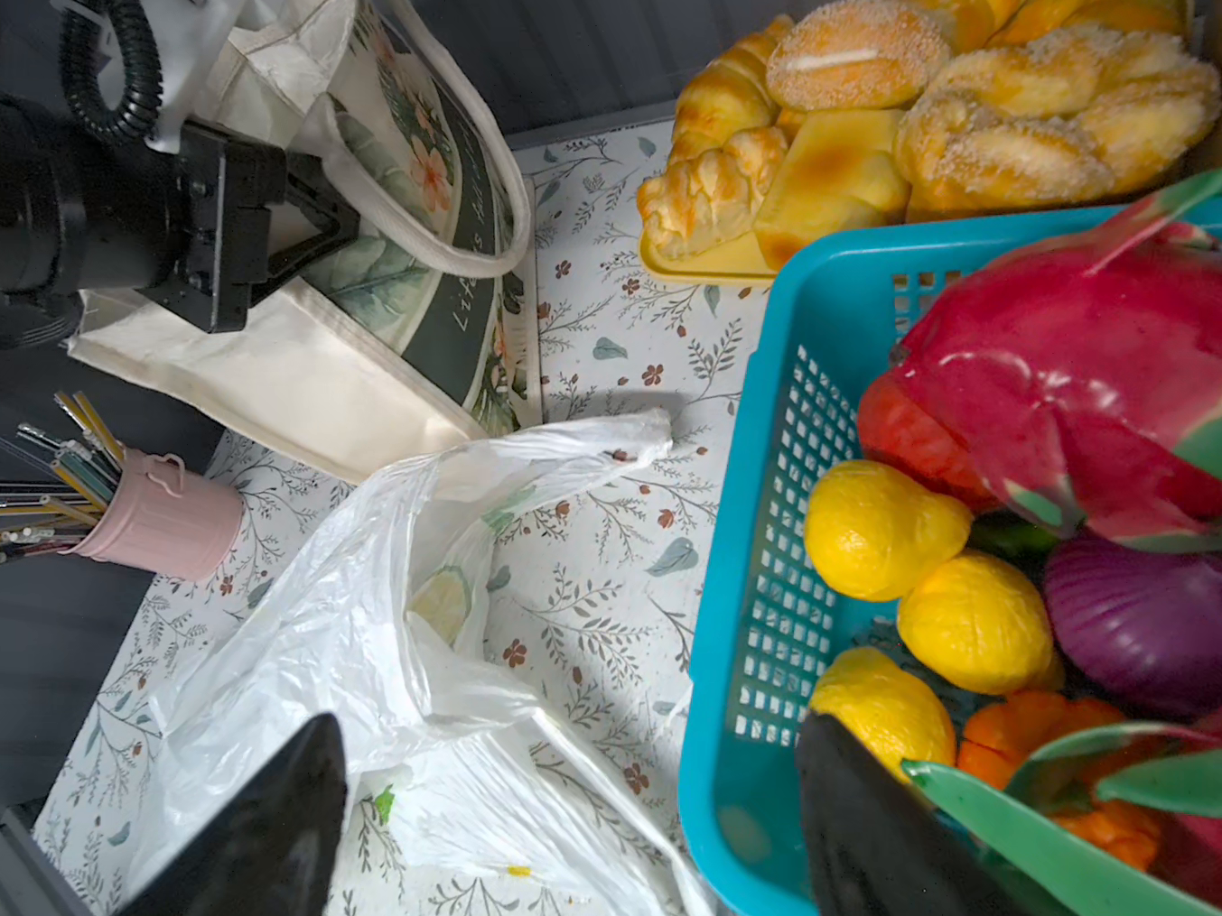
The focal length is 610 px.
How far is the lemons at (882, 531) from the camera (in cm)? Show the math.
Physical size: about 5.4 cm
Opposite edges: (849, 597), (910, 477)
Size in the image = sqrt((910 - 849)^2 + (597 - 477)^2) = 135 px
Distance from the camera = focal length * physical size / size in the image = 610 * 5.4 / 135 = 24.4 cm
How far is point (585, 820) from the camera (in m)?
0.303
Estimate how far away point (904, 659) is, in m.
0.296
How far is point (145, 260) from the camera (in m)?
0.221
